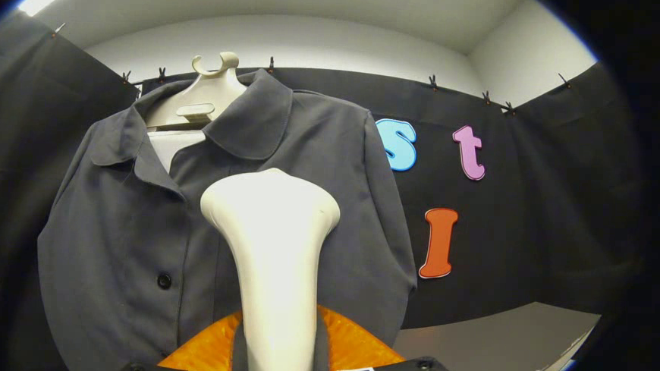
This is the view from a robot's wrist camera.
What's the distance from my viewpoint to the garment steamer located at (275, 289), in meters? Return JSON.
=> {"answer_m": 0.108}
what depth is the shirt located at (124, 251) at
Answer in meters. Return JSON.
=> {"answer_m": 0.179}
Which object lies further away from the lens, the spot at (132, 325) or the spot at (364, 96)? Return JSON.
=> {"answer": "spot at (364, 96)"}
please estimate depth for the spot at (476, 294)
Answer in meters. Return JSON.
=> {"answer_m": 0.932}
